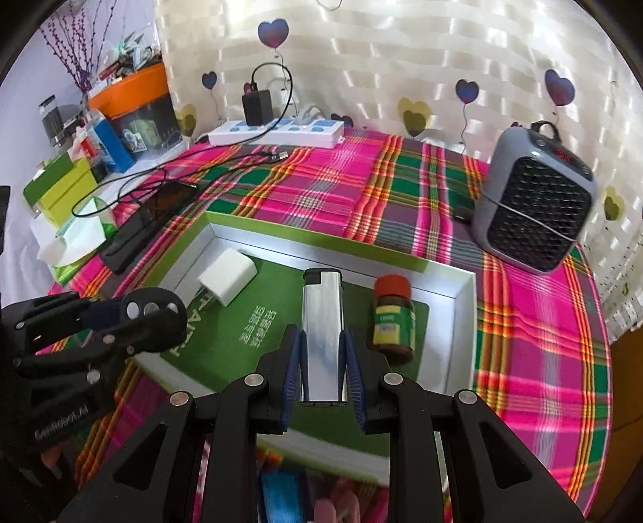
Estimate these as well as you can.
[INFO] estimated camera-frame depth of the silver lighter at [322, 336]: 12.0 cm
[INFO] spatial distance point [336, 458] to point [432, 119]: 47.1 cm
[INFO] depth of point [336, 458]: 11.7 cm
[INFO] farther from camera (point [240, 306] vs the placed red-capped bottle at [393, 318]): point [240, 306]
